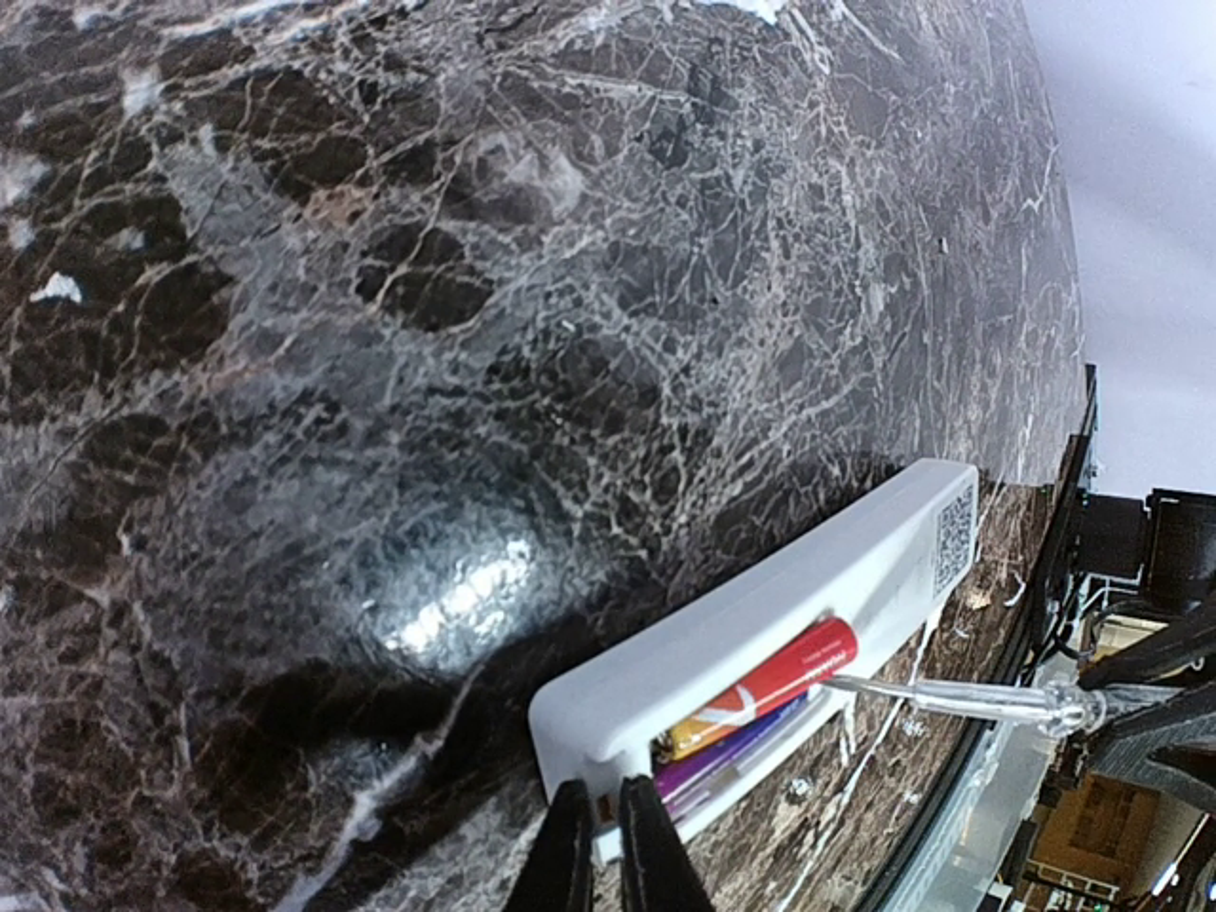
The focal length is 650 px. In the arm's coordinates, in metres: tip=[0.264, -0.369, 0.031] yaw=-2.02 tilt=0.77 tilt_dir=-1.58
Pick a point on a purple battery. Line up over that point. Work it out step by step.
Purple battery: at (681, 774)
Where the gripper would land: (542, 761)
Offset right in the picture: about 0.015 m
Offset up in the picture: about 0.001 m
Picture right, in the arm's axes = (cos(yaw), sin(yaw)) = (cos(-2.02), sin(-2.02)) = (-0.434, -0.901)
Picture up, in the arm's axes = (-sin(yaw), cos(yaw)) = (0.901, -0.434)
Move = offset right * picture right + offset up * picture up = 0.015 * (-0.434, -0.901) + 0.001 * (0.901, -0.434) = (-0.006, -0.014) m
New position = tip + move = (0.264, -0.369) + (-0.006, -0.014) = (0.258, -0.383) m
Distance to move = sqrt((-0.006)^2 + (-0.014)^2) = 0.015 m
Lined up already (within 0.02 m)? 0.015 < 0.02, so yes
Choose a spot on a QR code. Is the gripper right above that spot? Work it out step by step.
QR code: at (956, 521)
Where the gripper would land: (542, 761)
Offset right in the picture: about 0.122 m
Offset up in the picture: about 0.027 m
Picture right, in the arm's axes = (cos(yaw), sin(yaw)) = (cos(-2.02), sin(-2.02)) = (-0.434, -0.901)
Picture up, in the arm's axes = (-sin(yaw), cos(yaw)) = (0.901, -0.434)
Move = offset right * picture right + offset up * picture up = 0.122 * (-0.434, -0.901) + 0.027 * (0.901, -0.434) = (-0.029, -0.122) m
New position = tip + move = (0.264, -0.369) + (-0.029, -0.122) = (0.235, -0.491) m
Distance to move = sqrt((-0.029)^2 + (-0.122)^2) = 0.125 m
Lined up (within 0.02 m)? 0.125 >= 0.02, so no
